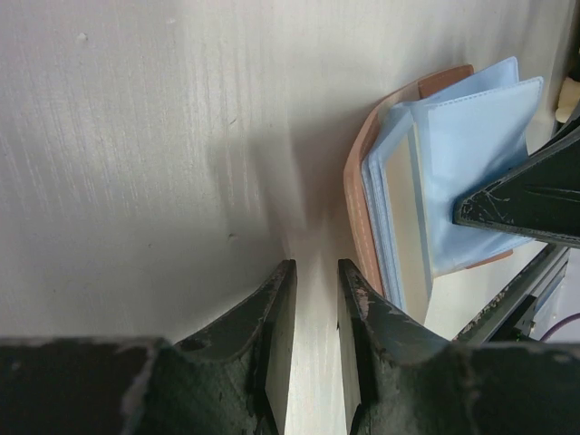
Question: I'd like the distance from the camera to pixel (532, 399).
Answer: 0.028 metres.

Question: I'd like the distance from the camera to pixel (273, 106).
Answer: 0.130 metres.

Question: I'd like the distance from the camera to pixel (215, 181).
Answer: 0.123 metres.

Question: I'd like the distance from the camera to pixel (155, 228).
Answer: 0.114 metres.

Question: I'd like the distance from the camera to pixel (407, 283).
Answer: 0.165 metres.

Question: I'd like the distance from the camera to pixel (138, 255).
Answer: 0.112 metres.

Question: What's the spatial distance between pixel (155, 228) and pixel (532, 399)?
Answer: 0.103 metres.

